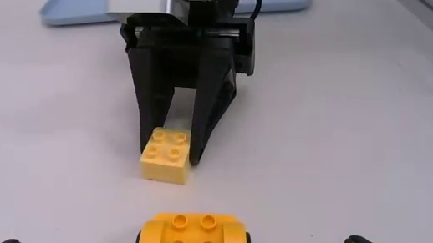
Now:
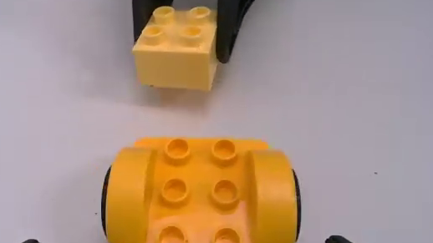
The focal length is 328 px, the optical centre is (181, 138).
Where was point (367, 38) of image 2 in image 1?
[314, 135]
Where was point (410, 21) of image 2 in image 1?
[346, 121]
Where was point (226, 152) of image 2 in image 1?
[210, 223]
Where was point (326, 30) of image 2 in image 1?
[286, 129]
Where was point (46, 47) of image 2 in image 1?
[89, 143]
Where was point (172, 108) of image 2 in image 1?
[177, 189]
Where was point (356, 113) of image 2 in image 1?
[302, 192]
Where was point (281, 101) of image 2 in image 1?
[251, 184]
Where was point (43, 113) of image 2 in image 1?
[90, 194]
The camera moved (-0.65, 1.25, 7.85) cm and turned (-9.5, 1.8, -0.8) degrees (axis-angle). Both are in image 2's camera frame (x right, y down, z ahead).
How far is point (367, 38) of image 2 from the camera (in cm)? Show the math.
In image 1: (314, 135)
Lens distortion: small
Corrected for the turn = (314, 135) rotated by (9.5, -1.8, 0.8) degrees = (304, 82)
Shift in x = 304 - 367 = -63 px
Pixels from centre = 304 - 181 = 123 px
Depth = (focal length * move right - pixels from centre * move ahead) / shift = (328 * (-0.65) - 123 * 7.85) / (-63) = (-213.2 - 965.55) / (-63) = -1178.75 / (-63) = 18.7 cm
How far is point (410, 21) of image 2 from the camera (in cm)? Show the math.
In image 1: (346, 121)
Lens distortion: small
Corrected for the turn = (346, 121) rotated by (9.5, -1.8, 0.8) degrees = (337, 68)
Shift in x = 337 - 410 = -73 px
Pixels from centre = 337 - 181 = 156 px
Depth = (focal length * move right - pixels from centre * move ahead) / shift = (328 * (-0.65) - 156 * 7.85) / (-73) = (-213.2 - 1224.6) / (-73) = -1437.8 / (-73) = 19.7 cm
